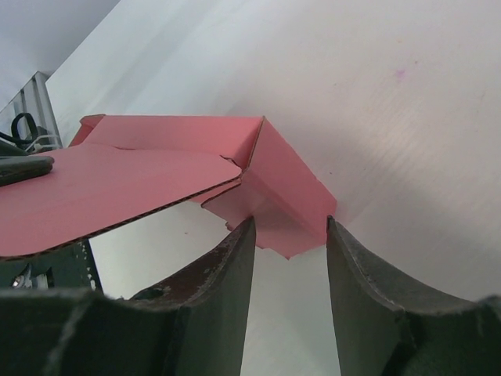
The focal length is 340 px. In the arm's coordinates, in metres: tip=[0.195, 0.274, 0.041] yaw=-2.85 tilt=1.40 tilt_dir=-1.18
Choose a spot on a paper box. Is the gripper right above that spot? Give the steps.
Paper box: at (272, 184)
Where the gripper would land: (290, 226)
Gap right in the picture ≈ 0.005 m (as if seen from straight overhead; perspective puts the point's pixel left of the landing spot)
Gap up in the picture ≈ 0.009 m
Picture right, in the arm's axes = (cos(yaw), sin(yaw)) = (cos(-2.85), sin(-2.85)) = (-0.958, -0.287)
Picture up, in the arm's axes = (-sin(yaw), cos(yaw)) = (0.287, -0.958)
Move = gap right × picture right + gap up × picture up = 0.005 × (-0.958, -0.287) + 0.009 × (0.287, -0.958) = (-0.002, -0.010) m
Target = tip + move = (0.195, 0.274) + (-0.002, -0.010) = (0.193, 0.264) m
Distance to move = √((-0.002)² + (-0.010)²) = 0.010 m
Lined up (within 0.02 m)? 0.010 < 0.02, so yes
